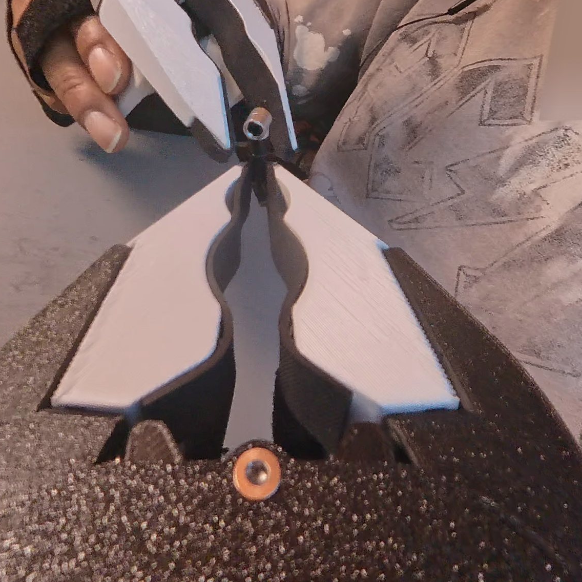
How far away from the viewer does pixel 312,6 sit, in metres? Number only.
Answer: 0.346
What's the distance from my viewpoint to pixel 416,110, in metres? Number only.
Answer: 0.259
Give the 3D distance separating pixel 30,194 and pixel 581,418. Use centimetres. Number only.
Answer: 28.3
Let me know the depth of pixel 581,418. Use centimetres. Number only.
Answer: 20.3
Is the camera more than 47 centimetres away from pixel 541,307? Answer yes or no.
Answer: No.
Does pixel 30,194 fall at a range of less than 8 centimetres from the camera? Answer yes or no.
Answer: No.
